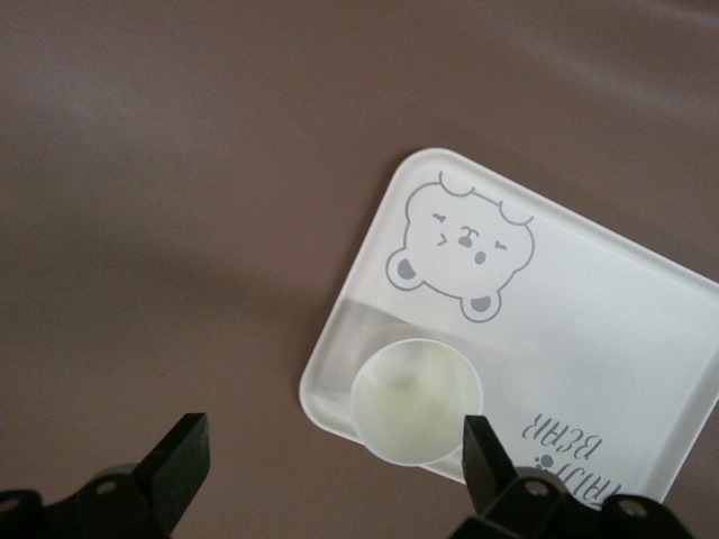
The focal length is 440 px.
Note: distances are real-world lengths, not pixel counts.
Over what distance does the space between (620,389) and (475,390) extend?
135mm

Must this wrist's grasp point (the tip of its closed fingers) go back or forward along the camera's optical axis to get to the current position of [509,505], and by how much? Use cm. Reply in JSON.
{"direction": "back", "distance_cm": 6.4}

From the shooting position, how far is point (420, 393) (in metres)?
0.329

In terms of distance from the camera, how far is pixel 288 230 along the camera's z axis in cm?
31.3

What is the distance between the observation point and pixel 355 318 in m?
0.320

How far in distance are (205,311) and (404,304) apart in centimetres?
14.6

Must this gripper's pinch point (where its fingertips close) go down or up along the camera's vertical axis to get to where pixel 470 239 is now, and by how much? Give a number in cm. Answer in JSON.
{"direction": "up", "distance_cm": 8.8}

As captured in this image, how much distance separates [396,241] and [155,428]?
226 mm

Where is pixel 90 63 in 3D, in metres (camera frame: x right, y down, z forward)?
(-0.183, -0.142, 0.290)

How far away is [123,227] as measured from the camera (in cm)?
30.4

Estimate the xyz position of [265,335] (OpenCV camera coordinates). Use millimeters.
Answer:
(-72, 45, 321)

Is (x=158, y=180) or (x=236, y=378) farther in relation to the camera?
(x=236, y=378)

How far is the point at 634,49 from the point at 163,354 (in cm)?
41.0

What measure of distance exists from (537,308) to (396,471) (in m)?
0.167

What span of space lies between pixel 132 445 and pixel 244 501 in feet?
0.311

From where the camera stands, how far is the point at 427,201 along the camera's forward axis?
313mm

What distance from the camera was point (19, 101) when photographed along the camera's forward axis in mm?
290

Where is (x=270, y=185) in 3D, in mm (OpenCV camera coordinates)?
(-66, -63, 308)

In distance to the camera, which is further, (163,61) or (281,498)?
(281,498)

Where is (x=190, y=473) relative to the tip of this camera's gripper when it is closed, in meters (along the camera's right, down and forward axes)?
(-0.044, 0.001, -0.028)

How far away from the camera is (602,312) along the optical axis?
33.5cm

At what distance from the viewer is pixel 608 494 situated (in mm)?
356

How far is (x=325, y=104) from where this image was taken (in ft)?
0.998

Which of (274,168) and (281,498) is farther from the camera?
(281,498)

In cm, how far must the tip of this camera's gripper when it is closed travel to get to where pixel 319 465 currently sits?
19.3
